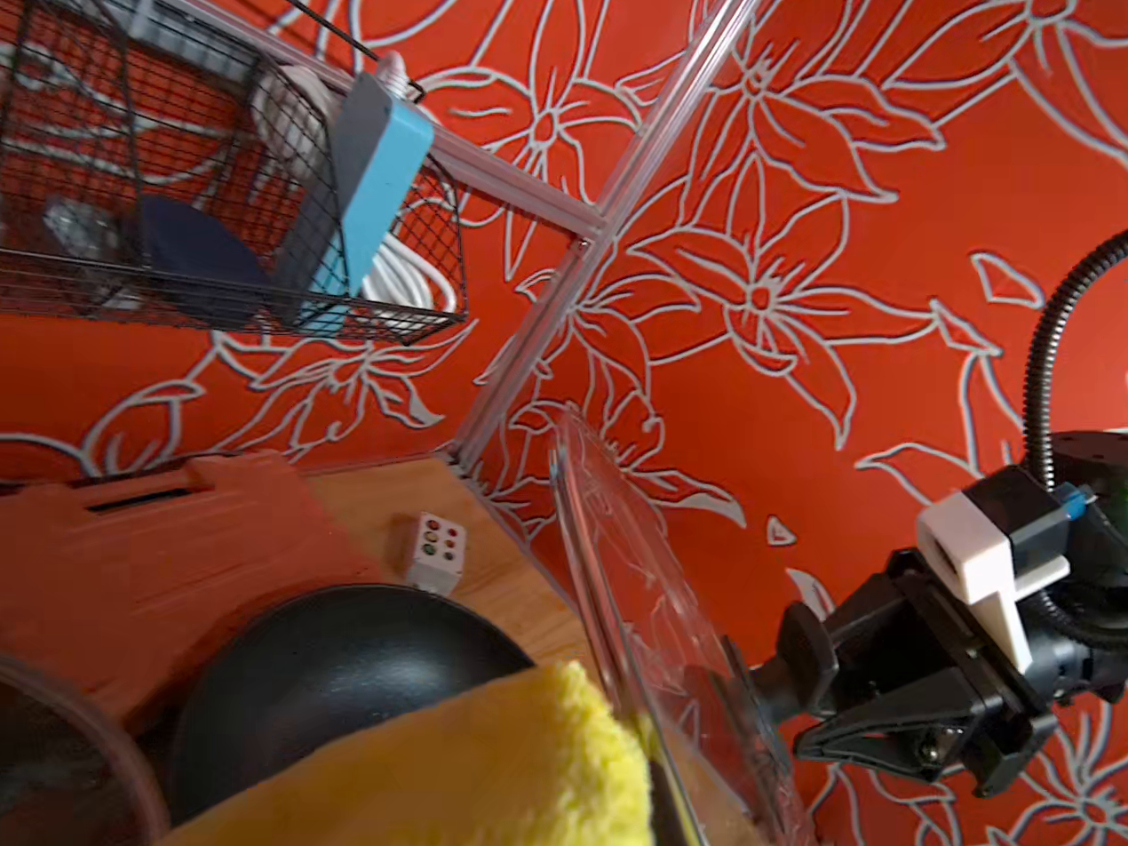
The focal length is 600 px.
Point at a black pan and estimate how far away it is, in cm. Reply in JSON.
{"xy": [361, 654], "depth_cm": 52.4}
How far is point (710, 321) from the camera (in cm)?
79.0
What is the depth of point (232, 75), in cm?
37.6
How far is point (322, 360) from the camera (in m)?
0.644
